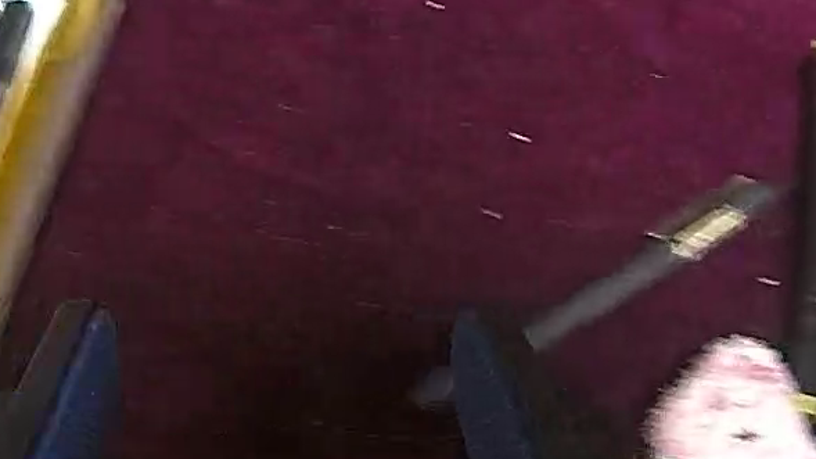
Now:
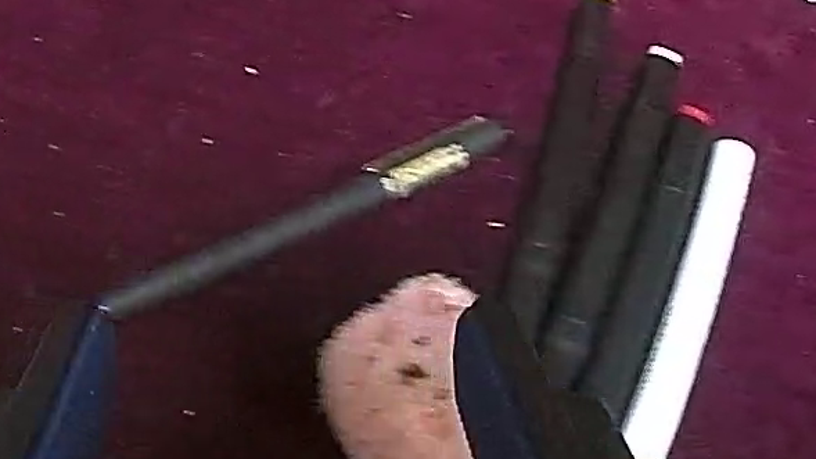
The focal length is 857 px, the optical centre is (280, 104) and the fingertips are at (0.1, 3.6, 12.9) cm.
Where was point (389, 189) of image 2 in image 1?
[680, 254]
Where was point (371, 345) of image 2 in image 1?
[706, 413]
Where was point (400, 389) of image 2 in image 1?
[737, 453]
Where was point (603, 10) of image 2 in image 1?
out of view
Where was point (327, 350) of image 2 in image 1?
[656, 419]
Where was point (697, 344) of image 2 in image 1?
out of view
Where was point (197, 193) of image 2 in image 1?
[485, 267]
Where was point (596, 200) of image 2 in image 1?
out of view
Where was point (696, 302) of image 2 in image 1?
out of view
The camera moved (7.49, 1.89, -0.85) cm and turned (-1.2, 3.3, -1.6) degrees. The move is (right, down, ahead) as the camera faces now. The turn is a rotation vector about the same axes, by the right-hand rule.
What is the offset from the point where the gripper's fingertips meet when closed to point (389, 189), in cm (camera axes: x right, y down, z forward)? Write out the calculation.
Same point in image 1: (680, 254)
Lens distortion: too large to triangulate
Depth ≈ 26.0 cm
Right of the camera = (x - centre x) × depth / focal length = (389 - 280) × 26.0 / 857 = 3.3 cm
Down from the camera = (y - centre y) × depth / focal length = (189 - 104) × 26.0 / 857 = 2.6 cm
Offset = (right, down, depth) - fingertips = (3.3, 2.6, 26.0) - (0.1, 3.6, 12.9) = (3.2, -1.0, 13.1) cm
Would the fingertips close on that exact spot? no
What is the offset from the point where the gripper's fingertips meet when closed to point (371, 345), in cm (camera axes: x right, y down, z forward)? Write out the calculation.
Same point in image 1: (706, 413)
Lens distortion: too large to triangulate
Depth ≈ 21.3 cm
Right of the camera ≈ 2.4 cm
Down from the camera ≈ 6.2 cm
Offset = (right, down, depth) - fingertips = (2.4, 6.2, 21.3) - (0.1, 3.6, 12.9) = (2.3, 2.6, 8.4) cm
Would the fingertips close on that exact spot? no
